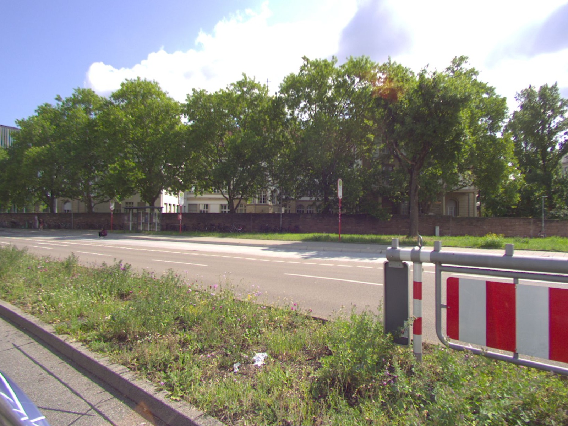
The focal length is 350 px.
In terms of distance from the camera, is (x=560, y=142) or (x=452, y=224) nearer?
(x=452, y=224)

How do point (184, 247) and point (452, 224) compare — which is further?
point (452, 224)

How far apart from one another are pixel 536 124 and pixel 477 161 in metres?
25.2

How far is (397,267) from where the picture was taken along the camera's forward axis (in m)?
10.7

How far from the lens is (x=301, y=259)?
549 inches

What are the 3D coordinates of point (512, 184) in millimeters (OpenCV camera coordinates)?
(25621, -3095, 39297)

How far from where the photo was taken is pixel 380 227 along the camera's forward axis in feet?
128

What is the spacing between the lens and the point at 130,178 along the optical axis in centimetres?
3650

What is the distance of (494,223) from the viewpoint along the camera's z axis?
38588 millimetres

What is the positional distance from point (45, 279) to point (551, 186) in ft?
204

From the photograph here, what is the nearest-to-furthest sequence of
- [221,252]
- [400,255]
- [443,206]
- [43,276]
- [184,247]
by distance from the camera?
1. [43,276]
2. [400,255]
3. [221,252]
4. [184,247]
5. [443,206]

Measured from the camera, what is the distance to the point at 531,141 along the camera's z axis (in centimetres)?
5665

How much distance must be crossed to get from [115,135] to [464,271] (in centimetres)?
3943

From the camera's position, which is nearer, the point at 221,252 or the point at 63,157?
the point at 221,252

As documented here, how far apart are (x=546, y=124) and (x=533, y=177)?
24.3 feet

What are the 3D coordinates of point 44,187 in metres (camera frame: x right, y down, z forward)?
(-32.09, -3.34, 48.12)

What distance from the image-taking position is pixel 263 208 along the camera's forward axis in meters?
70.2

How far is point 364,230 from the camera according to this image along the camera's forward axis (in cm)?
3919

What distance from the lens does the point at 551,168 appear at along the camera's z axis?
51.6m

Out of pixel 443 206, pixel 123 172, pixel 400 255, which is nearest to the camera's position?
pixel 400 255

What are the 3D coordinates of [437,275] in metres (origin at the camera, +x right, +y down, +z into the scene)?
(3.82, 1.51, 8.75)

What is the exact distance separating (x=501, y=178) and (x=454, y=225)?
6865 mm

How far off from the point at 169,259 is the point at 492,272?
10.5 m
